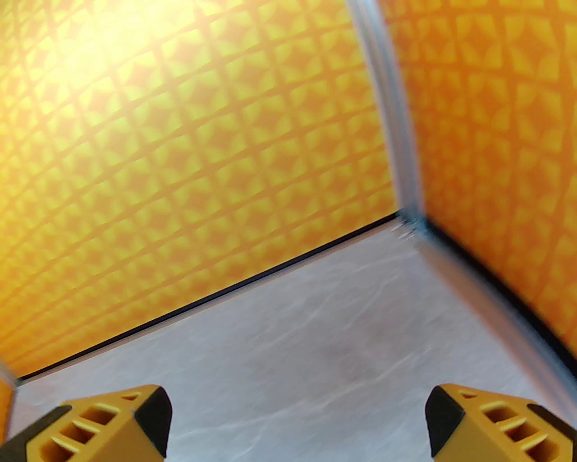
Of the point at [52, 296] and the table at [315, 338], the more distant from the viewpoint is the point at [52, 296].
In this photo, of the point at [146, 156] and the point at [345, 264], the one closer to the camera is the point at [146, 156].
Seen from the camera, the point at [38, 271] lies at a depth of 0.431 m.
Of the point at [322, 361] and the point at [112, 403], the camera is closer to the point at [112, 403].
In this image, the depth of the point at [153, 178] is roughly 0.428 m.
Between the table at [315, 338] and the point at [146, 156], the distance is 0.368 m.
